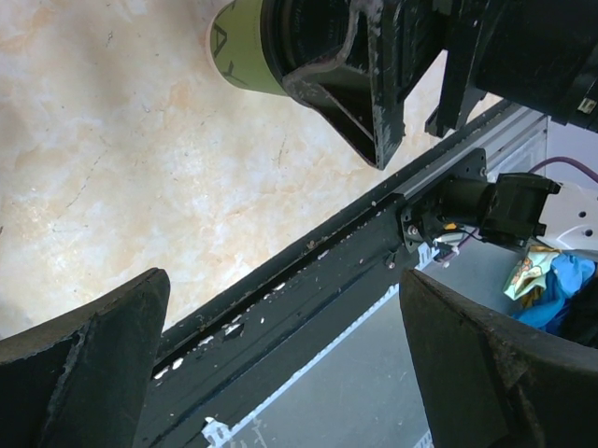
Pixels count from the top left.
Q: If you stretched a string from pixel [152, 63] straight to pixel [432, 407], how long would it be?
1: 0.285 m 2: 0.148 m
A: 1
Q: From the camera's point of view, is pixel [152, 63] or pixel [317, 181] farther away?
1: pixel [152, 63] 2: pixel [317, 181]
A: 2
Q: Is pixel [420, 197] more distant from the camera than 1 m?
1: No 2: Yes
A: 1
